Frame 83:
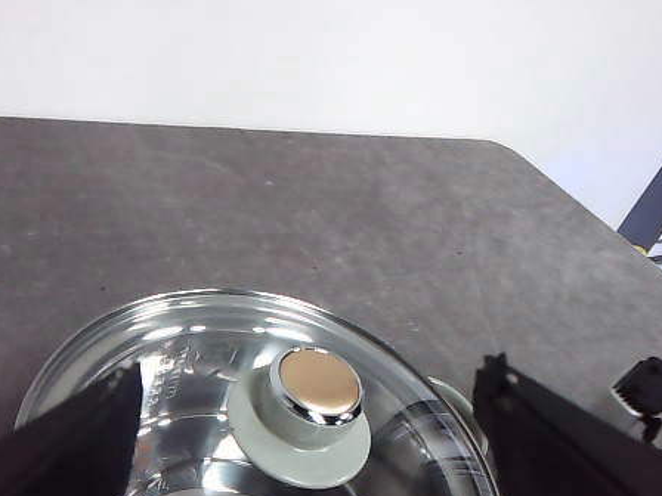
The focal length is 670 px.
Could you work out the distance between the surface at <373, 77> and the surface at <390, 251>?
Roughly 0.298 meters.
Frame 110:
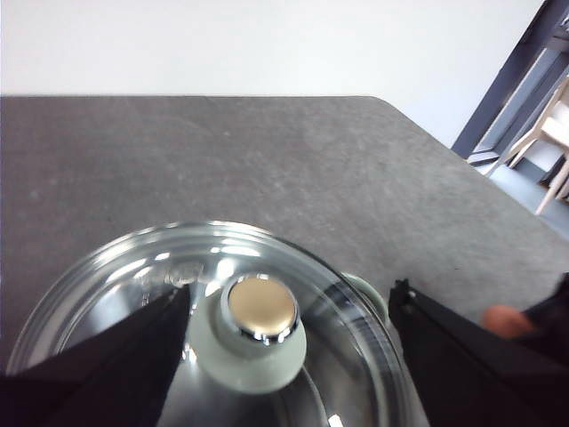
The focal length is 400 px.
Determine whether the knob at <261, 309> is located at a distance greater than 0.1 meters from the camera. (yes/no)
Yes.
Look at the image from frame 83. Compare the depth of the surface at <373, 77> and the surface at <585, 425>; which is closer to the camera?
That's the surface at <585, 425>.
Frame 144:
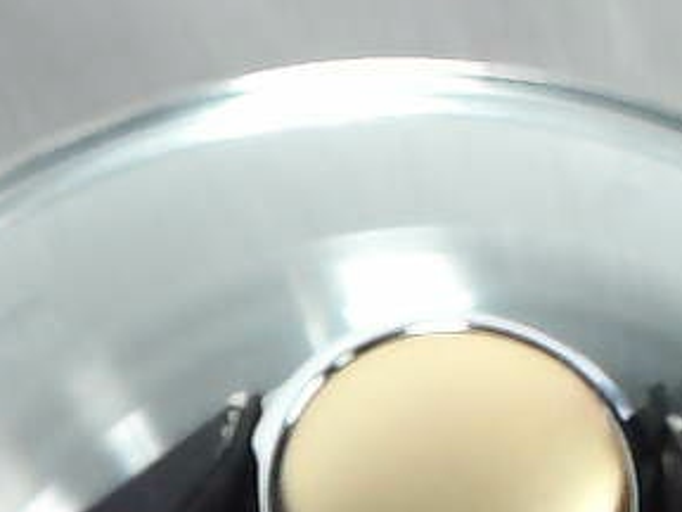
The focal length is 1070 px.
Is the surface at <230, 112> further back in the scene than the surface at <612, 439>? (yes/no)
Yes.
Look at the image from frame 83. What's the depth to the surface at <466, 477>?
Close to 0.374 meters.
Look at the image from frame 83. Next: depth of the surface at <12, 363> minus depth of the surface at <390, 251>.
Depth difference is -0.296 meters.
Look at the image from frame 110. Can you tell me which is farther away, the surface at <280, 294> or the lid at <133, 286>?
The lid at <133, 286>, it's more distant.
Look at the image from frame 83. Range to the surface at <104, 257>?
I'd estimate 0.591 meters.
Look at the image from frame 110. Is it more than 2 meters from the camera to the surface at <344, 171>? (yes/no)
No.
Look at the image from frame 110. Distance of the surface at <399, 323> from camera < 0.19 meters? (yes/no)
Yes.
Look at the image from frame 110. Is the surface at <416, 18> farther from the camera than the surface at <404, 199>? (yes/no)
Yes.
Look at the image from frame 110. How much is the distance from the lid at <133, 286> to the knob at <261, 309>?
0.125 meters or so.
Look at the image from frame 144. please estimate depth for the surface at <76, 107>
0.512 meters from the camera.
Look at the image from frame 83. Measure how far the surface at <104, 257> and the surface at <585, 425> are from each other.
Close to 0.546 meters.
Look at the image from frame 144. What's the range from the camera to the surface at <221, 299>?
0.213 meters from the camera.
